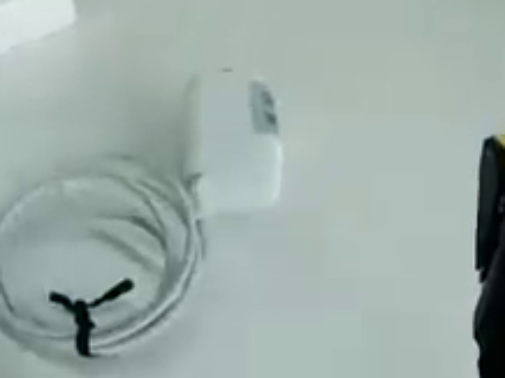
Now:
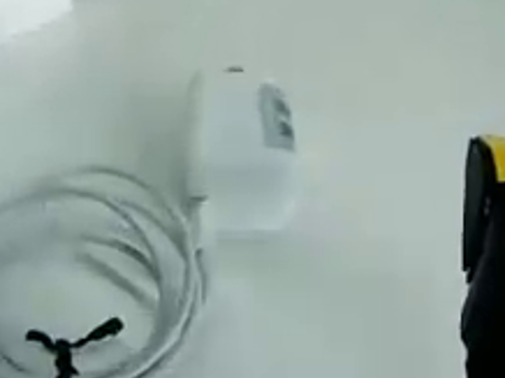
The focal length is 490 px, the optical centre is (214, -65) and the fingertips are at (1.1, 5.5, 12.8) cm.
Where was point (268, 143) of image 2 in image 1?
[256, 130]
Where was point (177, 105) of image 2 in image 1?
[176, 103]
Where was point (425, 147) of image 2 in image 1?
[419, 137]
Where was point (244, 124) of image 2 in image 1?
[236, 116]
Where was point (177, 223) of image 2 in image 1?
[180, 198]
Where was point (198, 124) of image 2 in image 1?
[195, 117]
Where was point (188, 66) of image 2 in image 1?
[186, 70]
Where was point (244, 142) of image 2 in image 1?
[236, 131]
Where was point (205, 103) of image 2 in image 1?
[201, 99]
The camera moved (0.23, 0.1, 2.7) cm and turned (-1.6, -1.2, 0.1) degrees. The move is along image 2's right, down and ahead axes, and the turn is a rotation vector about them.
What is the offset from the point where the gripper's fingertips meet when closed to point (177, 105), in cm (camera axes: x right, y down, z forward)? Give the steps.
In image 1: (176, 103)
Lens distortion: small
Without the rotation = (176, 103) rotated by (1.6, 1.2, -0.1) degrees = (187, 88)
Shift in y = 88 − 105 = -17 px
Pixels from centre = 88 − (-65) = 153 px
Depth = (focal length × move down − pixels from centre × move ahead) / shift = (490 × 0.1 − 153 × 2.7) / (-17) = (49 − 413.1) / (-17) = -364.1 / (-17) = 21.4 cm
Right of the camera ≈ -1.7 cm
Down from the camera ≈ 7.8 cm
Offset = (right, down, depth) − fingertips = (-1.7, 7.8, 21.4) − (1.1, 5.5, 12.8) = (-2.8, 2.3, 8.6) cm
Between the fingers? no
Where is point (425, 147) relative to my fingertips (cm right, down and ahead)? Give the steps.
In image 1: (419, 137)
Lens distortion: too large to triangulate
Depth by eye ≈ 17.0 cm
Right of the camera ≈ 8.4 cm
Down from the camera ≈ 8.5 cm
Offset = (right, down, depth) − fingertips = (8.4, 8.5, 17.0) − (1.1, 5.5, 12.8) = (7.3, 3.0, 4.2) cm
Between the fingers? no
